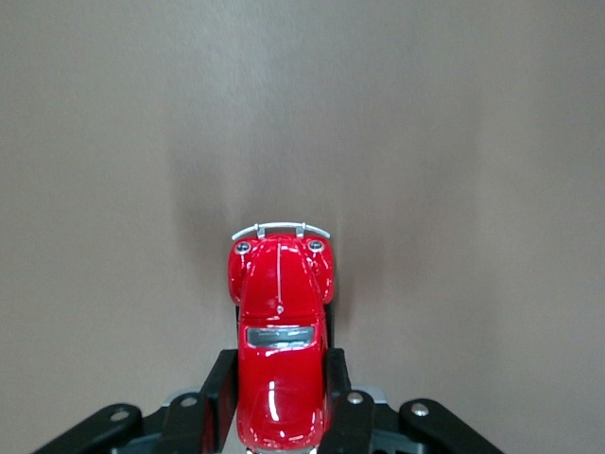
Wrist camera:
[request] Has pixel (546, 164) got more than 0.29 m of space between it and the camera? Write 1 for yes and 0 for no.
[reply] 0
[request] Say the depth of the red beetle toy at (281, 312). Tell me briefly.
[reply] Estimated at 0.138 m.
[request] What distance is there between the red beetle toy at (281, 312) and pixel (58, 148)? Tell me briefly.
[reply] Close to 0.128 m.
